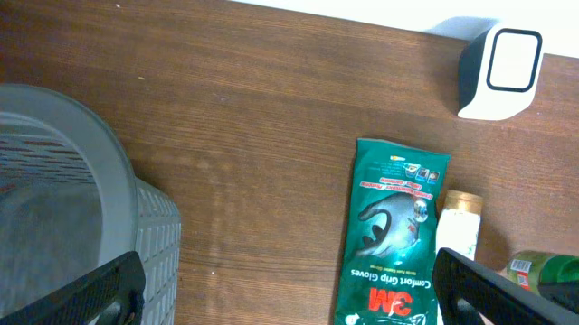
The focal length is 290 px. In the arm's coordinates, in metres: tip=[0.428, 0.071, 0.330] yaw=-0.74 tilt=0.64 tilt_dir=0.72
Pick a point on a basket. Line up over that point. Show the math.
Basket: at (85, 213)
Going straight down, the gripper lands at: (269, 227)
Offset right in the image ≈ -0.251 m
Offset up in the image ≈ 0.018 m
Image right, in the arm's axes = (cos(yaw), sin(yaw)) = (cos(-0.74), sin(-0.74)) = (0.738, -0.674)
Image up, in the arm's axes = (-sin(yaw), cos(yaw)) = (0.674, 0.738)
Move = offset right · image right + offset up · image up = -0.251 · (0.738, -0.674) + 0.018 · (0.674, 0.738) = (-0.173, 0.182) m
New position = tip + move = (0.428, 0.071) + (-0.173, 0.182) = (0.255, 0.253) m
Length of the move = √((-0.173)² + 0.182²) = 0.251 m
Lined up before moving (within 0.02 m)? 0.251 ≥ 0.02, so no
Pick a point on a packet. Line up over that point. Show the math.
Packet: at (386, 296)
Going straight down, the gripper lands at: (269, 227)
Offset right in the image ≈ 0.163 m
Offset up in the image ≈ -0.092 m
Image right, in the arm's axes = (cos(yaw), sin(yaw)) = (cos(-0.74), sin(-0.74)) = (0.738, -0.674)
Image up, in the arm's axes = (-sin(yaw), cos(yaw)) = (0.674, 0.738)
Move = offset right · image right + offset up · image up = 0.163 · (0.738, -0.674) + (-0.092) · (0.674, 0.738) = (0.058, -0.178) m
New position = tip + move = (0.428, 0.071) + (0.058, -0.178) = (0.486, -0.107) m
Length of the move = √(0.058² + (-0.178)²) = 0.187 m
Lined up before moving (within 0.02 m)? 0.187 ≥ 0.02, so no
